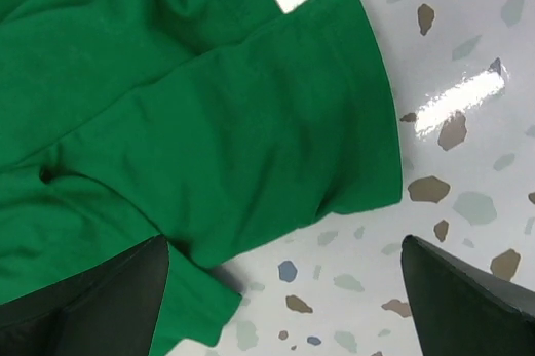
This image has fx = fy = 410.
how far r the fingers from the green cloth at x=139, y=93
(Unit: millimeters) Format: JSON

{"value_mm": 117}

